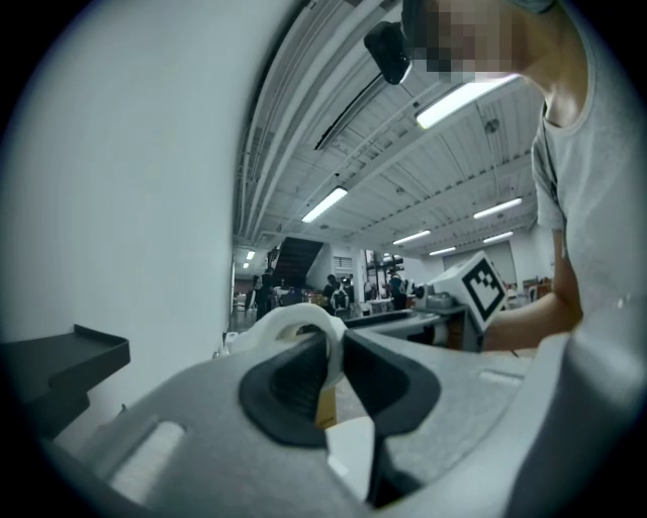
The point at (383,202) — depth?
About 281.0 centimetres from the camera.
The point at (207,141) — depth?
About 40.4 centimetres from the camera.
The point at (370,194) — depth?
About 256.4 centimetres from the camera.
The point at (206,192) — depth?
About 61.2 centimetres from the camera.
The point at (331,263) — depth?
About 381.5 centimetres from the camera.
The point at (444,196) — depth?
About 252.2 centimetres from the camera.
